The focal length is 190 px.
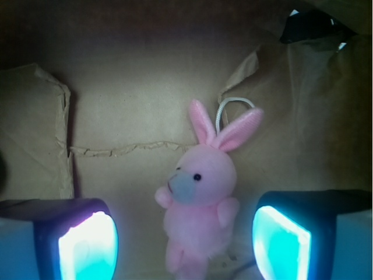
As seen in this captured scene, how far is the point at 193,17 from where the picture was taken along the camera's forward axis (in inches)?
4.55

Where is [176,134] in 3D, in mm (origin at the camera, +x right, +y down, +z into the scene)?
(0, -5, 131)

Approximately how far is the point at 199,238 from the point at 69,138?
4.05 inches

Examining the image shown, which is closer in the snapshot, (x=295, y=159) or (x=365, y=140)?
(x=365, y=140)

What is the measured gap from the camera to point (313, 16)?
10.1 centimetres

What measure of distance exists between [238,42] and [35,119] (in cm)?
14.3

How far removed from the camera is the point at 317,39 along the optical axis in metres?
0.107

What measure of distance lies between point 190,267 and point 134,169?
68 millimetres

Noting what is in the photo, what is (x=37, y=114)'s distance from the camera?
0.121 meters

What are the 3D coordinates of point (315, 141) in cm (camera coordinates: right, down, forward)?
(9.4, -0.1, 12.6)

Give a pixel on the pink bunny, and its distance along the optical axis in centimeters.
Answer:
(201,201), 10.1 centimeters

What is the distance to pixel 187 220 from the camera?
0.346ft

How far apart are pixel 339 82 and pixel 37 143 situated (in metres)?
0.194

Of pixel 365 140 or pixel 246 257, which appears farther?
pixel 246 257

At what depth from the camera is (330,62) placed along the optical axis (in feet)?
0.349

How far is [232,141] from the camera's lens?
0.359ft

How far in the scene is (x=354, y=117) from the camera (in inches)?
4.02
